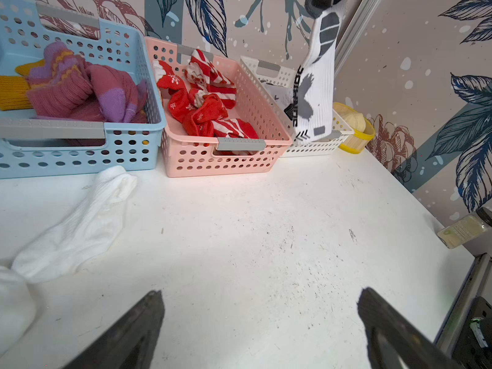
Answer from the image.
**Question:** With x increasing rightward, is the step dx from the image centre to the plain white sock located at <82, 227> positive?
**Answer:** no

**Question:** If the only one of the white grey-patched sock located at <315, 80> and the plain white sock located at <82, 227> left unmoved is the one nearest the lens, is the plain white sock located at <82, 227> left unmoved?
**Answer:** yes

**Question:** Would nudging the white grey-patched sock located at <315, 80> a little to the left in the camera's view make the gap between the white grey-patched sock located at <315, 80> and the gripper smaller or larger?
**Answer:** smaller

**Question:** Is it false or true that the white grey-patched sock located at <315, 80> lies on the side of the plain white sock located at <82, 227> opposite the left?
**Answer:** true

